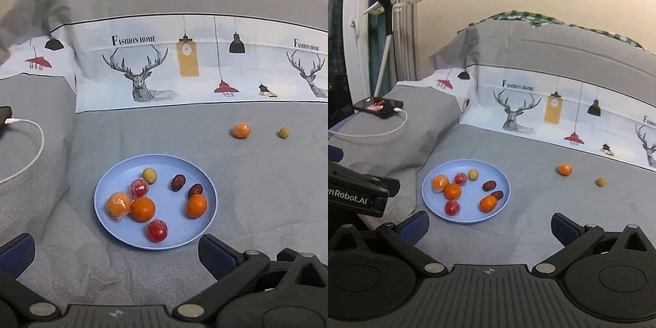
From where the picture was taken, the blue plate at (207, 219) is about 38 centimetres away.
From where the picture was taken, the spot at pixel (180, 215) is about 40 centimetres away.
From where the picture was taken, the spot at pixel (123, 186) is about 43 centimetres away.
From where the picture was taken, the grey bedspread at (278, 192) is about 44 centimetres away.
